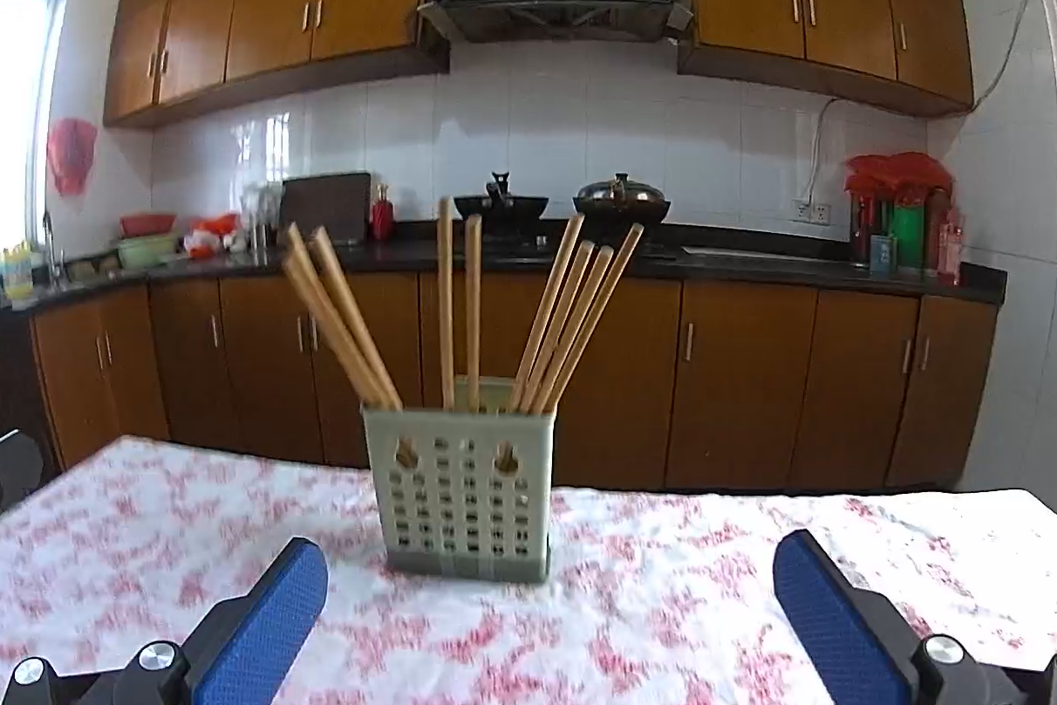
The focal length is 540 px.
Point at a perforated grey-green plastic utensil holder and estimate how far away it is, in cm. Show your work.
Pixel: (462, 485)
Endpoints: (372, 474), (550, 482)
Apparent size = √((550 - 372)² + (482 - 474)²) = 178 px
Actual size ≈ 12.7 cm
Distance from the camera = focal length × actual size / apparent size = 540 × 12.7 / 178 = 38.5 cm
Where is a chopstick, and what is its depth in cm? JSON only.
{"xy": [341, 291], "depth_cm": 30.1}
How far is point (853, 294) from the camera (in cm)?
141.4
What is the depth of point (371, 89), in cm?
188.0
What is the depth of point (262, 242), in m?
2.00
